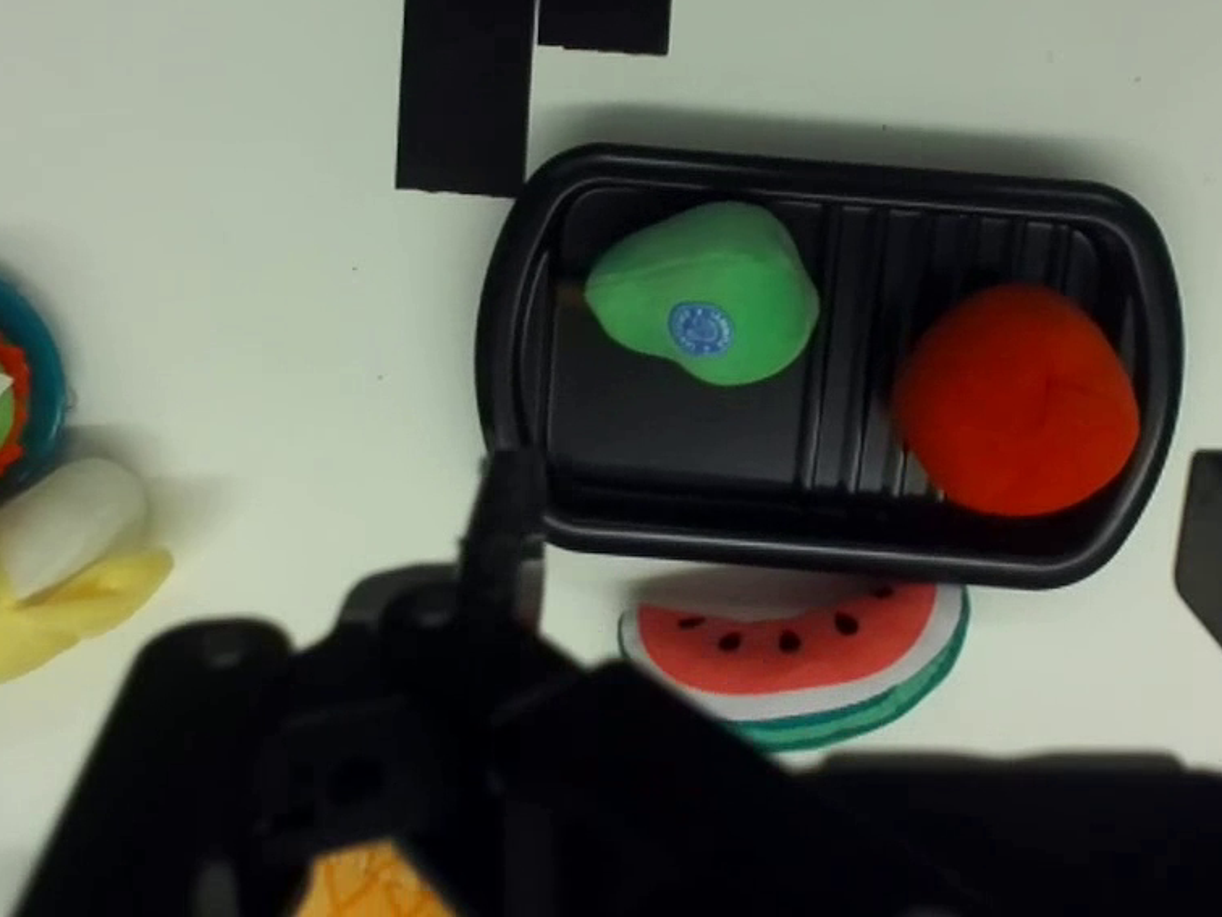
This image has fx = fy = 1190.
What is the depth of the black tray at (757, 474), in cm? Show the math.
Actual size ≈ 25.7 cm
Edge pixels: (478, 339), (1177, 395)
Size in the image = √((1177 - 478)² + (395 - 339)²) = 701 px
Depth = focal length · actual size / size in the image = 1190 · 25.7 / 701 = 43.6 cm
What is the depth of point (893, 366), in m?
0.46
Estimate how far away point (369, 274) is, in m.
0.47
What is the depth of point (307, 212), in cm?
46.3
